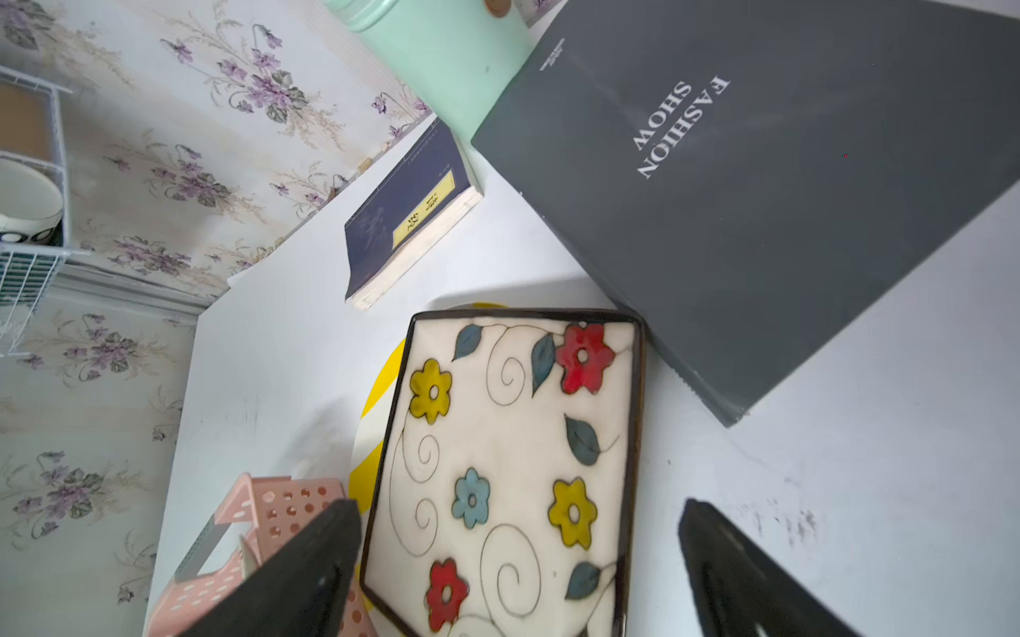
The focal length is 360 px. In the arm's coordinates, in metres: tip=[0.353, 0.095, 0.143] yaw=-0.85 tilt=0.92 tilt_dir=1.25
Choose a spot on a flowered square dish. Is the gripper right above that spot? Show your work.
Flowered square dish: at (497, 536)
Where the gripper would land: (631, 480)
Error right in the image ≈ -0.089 m
Error up in the image ≈ -0.038 m
Image right, in the arm's axes = (cos(yaw), sin(yaw)) = (cos(-0.85), sin(-0.85)) = (0.660, -0.751)
Image up, in the arm's axes = (-sin(yaw), cos(yaw)) = (0.751, 0.660)
Move = error right · image right + error up · image up = -0.089 · (0.660, -0.751) + (-0.038) · (0.751, 0.660) = (-0.087, 0.042) m
Goal = tip + move = (0.353, 0.095) + (-0.087, 0.042) = (0.266, 0.137) m
Length of the move = √((-0.087)² + 0.042²) = 0.097 m
Lined up (within 0.02 m)? 0.097 ≥ 0.02, so no
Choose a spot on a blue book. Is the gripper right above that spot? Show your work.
Blue book: at (423, 197)
Where the gripper would land: (631, 480)
Error right in the image ≈ -0.200 m
Error up in the image ≈ 0.239 m
Image right, in the arm's axes = (cos(yaw), sin(yaw)) = (cos(-0.85), sin(-0.85)) = (0.660, -0.751)
Image up, in the arm's axes = (-sin(yaw), cos(yaw)) = (0.751, 0.660)
Move = error right · image right + error up · image up = -0.200 · (0.660, -0.751) + 0.239 · (0.751, 0.660) = (0.047, 0.308) m
Goal = tip + move = (0.353, 0.095) + (0.047, 0.308) = (0.400, 0.403) m
Length of the move = √(0.047² + 0.308²) = 0.312 m
Lined up (within 0.02 m)? 0.312 ≥ 0.02, so no
